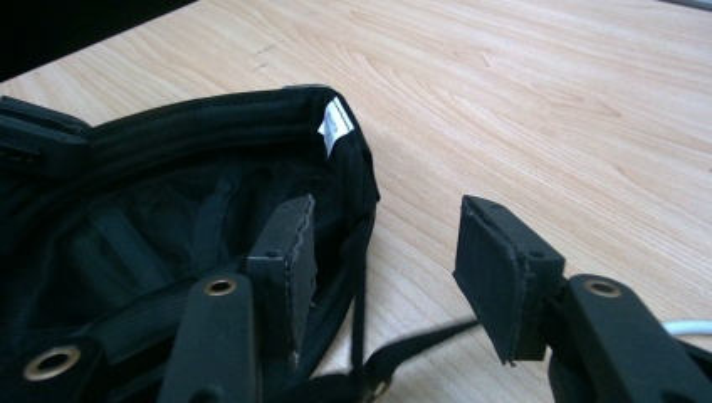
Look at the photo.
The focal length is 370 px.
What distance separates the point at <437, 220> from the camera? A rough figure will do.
about 20 cm
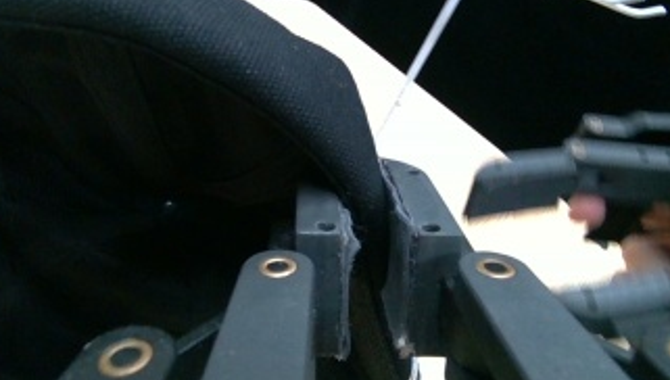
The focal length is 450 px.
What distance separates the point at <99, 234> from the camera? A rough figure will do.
about 18 cm
